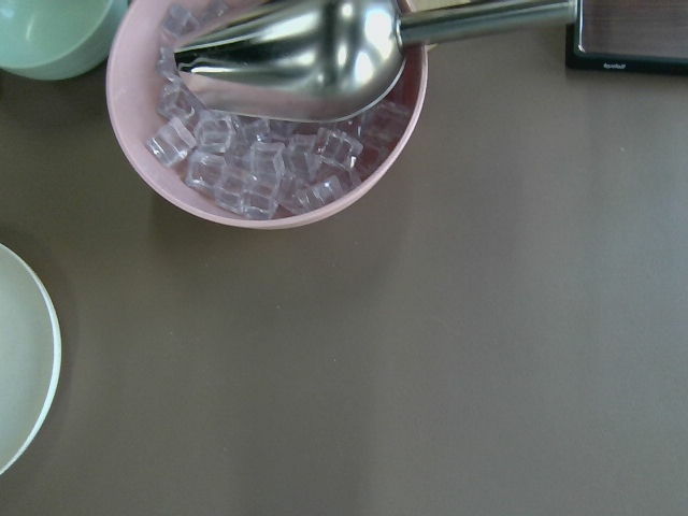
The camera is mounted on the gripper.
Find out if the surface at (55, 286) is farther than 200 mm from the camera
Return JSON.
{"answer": true}
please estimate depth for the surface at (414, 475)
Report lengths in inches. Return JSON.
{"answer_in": 13.7}
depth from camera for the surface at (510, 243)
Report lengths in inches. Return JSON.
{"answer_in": 14.6}
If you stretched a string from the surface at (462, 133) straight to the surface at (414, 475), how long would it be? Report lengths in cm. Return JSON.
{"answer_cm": 25.7}
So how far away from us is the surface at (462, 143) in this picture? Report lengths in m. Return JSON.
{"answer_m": 0.389}
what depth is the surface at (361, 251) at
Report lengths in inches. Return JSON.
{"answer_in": 14.9}
